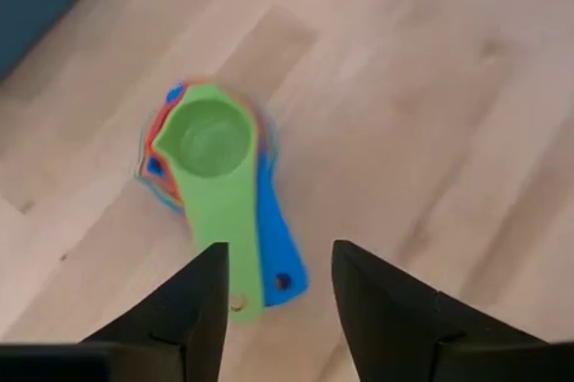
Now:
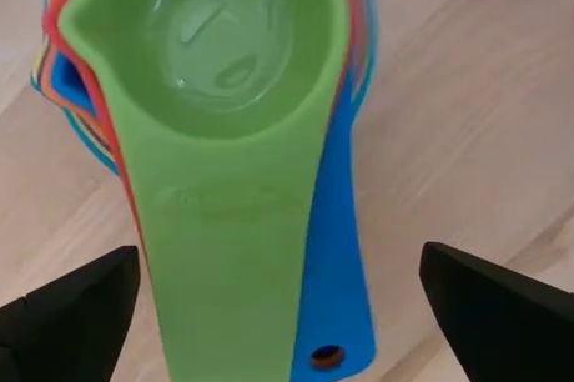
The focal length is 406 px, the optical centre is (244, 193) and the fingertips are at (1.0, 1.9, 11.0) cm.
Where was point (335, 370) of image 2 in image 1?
[287, 290]
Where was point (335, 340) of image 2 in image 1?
[284, 270]
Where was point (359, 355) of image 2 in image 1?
[299, 280]
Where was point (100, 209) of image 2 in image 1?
[157, 256]
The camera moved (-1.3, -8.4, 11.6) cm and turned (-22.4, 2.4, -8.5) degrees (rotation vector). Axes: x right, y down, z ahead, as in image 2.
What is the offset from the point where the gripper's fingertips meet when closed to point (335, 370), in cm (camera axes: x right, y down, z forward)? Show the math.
In image 1: (287, 290)
Lens distortion: small
Corrected for the turn = (287, 290) rotated by (22.4, -2.4, 8.5) degrees = (266, 133)
Shift in y = 133 - 370 = -237 px
Pixels from centre = 133 - 193 = -60 px
Depth = (focal length * move down - pixels from centre * move ahead) / shift = (406 * (-8.4) - (-60) * 11.6) / (-237) = (-3410.4 - (-696)) / (-237) = -2714.4 / (-237) = 11.5 cm
Right of the camera = (x - centre x) * depth / focal length = (335 - 244) * 11.5 / 406 = 2.6 cm
Down from the camera = (y - centre y) * depth / focal length = (370 - 193) * 11.5 / 406 = 5.0 cm
Offset = (right, down, depth) - fingertips = (2.6, 5.0, 11.5) - (1.0, 1.9, 11.0) = (1.6, 3.1, 0.5) cm
Between the fingers? no
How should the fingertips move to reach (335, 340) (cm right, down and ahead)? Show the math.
In image 1: (284, 270)
Lens distortion: small
Corrected for the turn = (284, 270) rotated by (22.4, -2.4, 8.5) degrees = (267, 114)
Shift in y = 114 - 340 = -226 px
Pixels from centre = 114 - 193 = -79 px
Depth = (focal length * move down - pixels from centre * move ahead) / shift = (406 * (-8.4) - (-79) * 11.6) / (-226) = (-3410.4 - (-916.4)) / (-226) = -2494 / (-226) = 11.0 cm
Right of the camera = (x - centre x) * depth / focal length = (335 - 244) * 11.0 / 406 = 2.5 cm
Down from the camera = (y - centre y) * depth / focal length = (340 - 193) * 11.0 / 406 = 4.0 cm
Offset = (right, down, depth) - fingertips = (2.5, 4.0, 11.0) - (1.0, 1.9, 11.0) = (1.5, 2.1, 0.0) cm
Between the fingers? no
